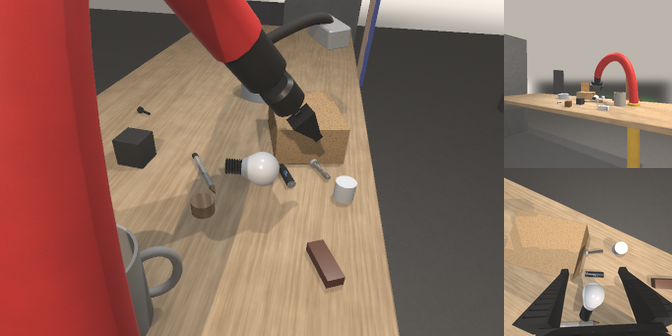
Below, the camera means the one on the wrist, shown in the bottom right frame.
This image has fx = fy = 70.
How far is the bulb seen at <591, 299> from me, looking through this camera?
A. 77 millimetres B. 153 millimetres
B
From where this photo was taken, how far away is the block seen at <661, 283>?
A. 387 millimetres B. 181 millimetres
B
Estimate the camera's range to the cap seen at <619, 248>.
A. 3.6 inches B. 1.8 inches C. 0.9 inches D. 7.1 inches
D
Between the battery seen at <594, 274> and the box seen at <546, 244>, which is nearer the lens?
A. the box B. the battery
A
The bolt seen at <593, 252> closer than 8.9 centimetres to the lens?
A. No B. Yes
A
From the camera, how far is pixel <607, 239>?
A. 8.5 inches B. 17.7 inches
A
